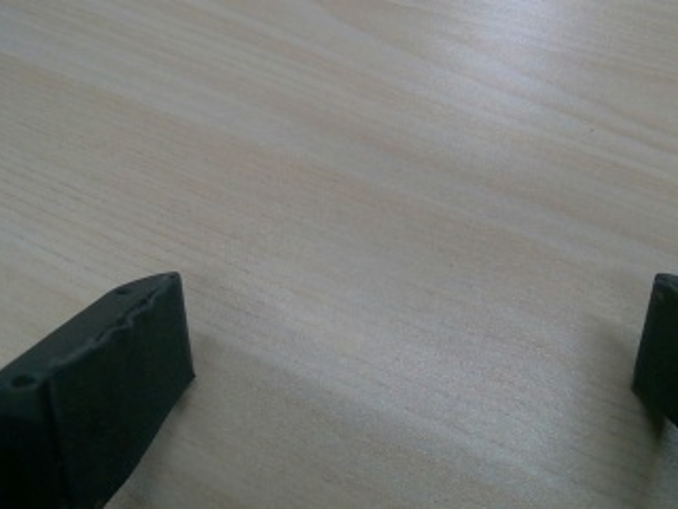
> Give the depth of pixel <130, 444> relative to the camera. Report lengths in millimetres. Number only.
70
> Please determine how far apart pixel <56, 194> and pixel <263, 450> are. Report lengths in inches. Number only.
3.4
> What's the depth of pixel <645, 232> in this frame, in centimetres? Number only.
11.1
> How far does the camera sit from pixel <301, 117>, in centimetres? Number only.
13.3
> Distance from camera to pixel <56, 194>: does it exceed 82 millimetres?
Yes
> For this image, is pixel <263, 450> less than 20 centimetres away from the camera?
Yes
